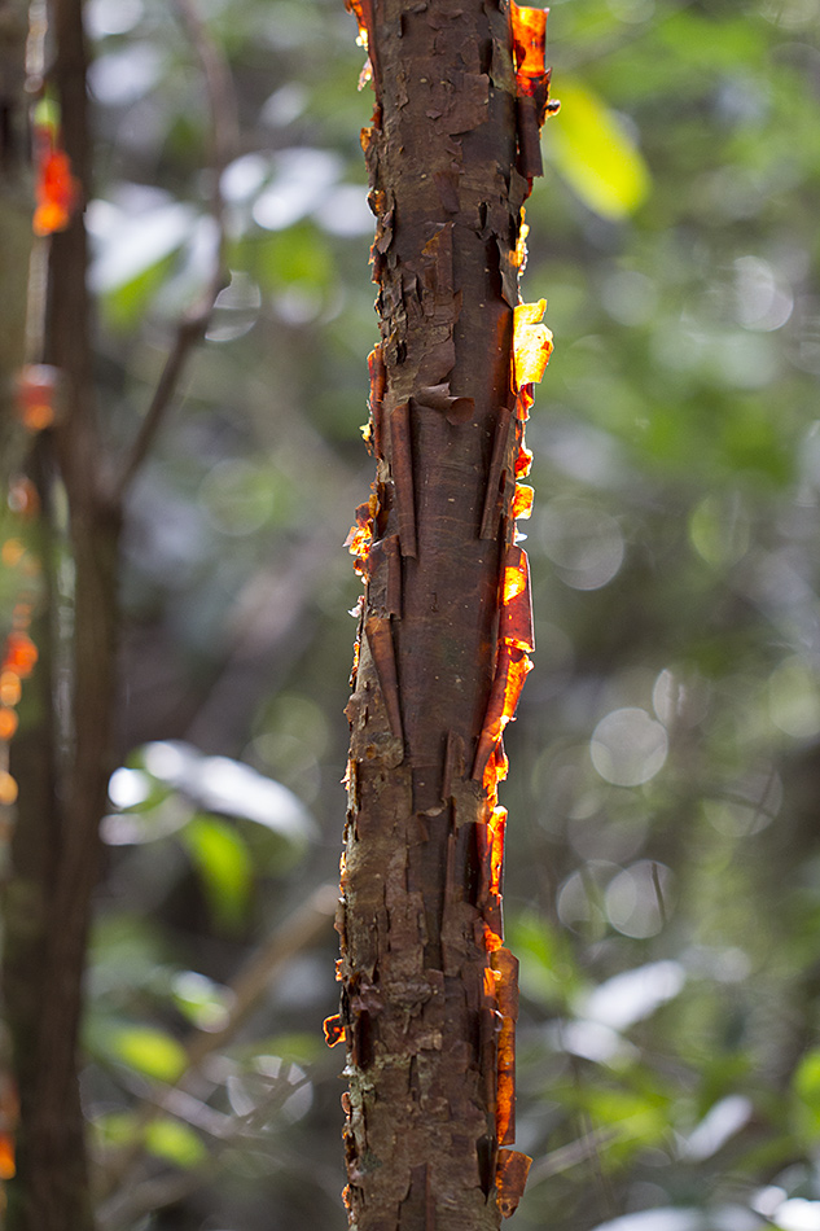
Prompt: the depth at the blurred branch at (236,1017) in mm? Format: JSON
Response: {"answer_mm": 1179}

